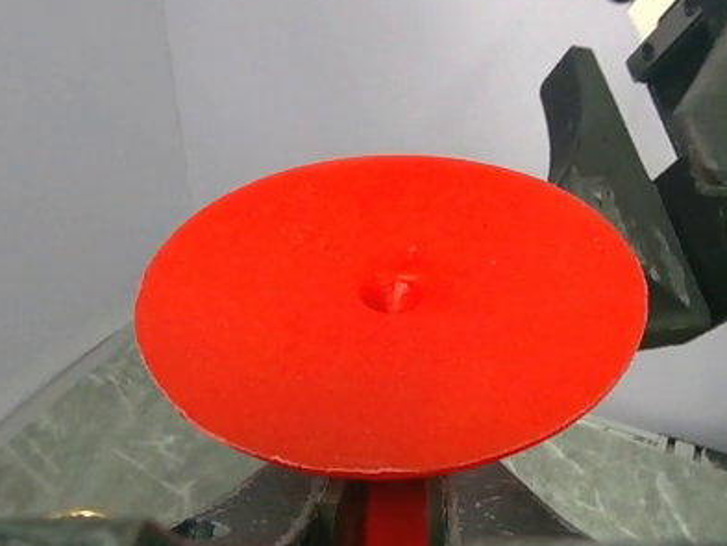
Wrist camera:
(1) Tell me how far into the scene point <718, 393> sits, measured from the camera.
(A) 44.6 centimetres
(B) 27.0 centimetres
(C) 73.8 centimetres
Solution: C
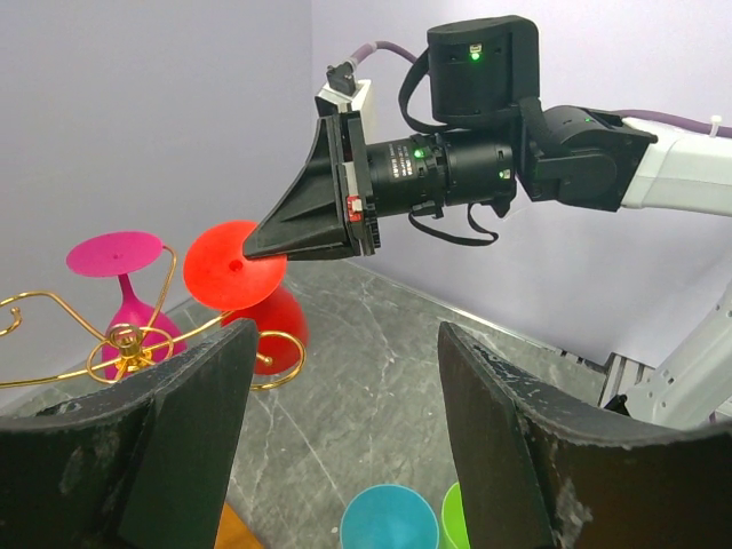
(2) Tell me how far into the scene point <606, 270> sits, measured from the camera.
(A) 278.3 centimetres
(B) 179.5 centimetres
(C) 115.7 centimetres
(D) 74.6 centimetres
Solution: D
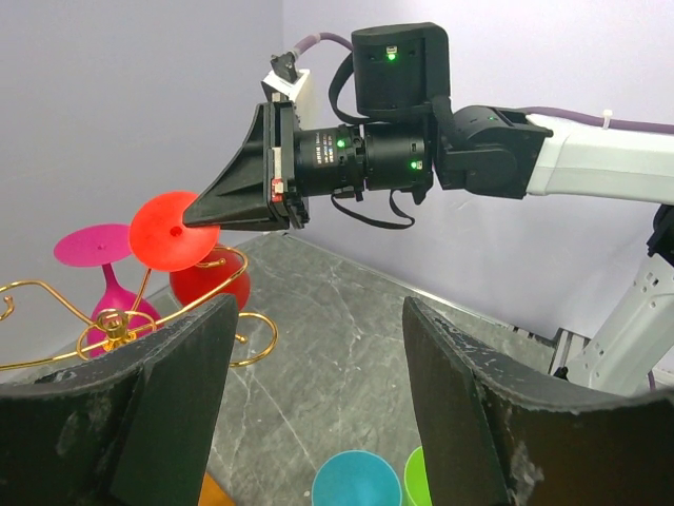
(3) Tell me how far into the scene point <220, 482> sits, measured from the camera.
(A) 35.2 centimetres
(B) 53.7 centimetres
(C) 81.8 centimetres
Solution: B
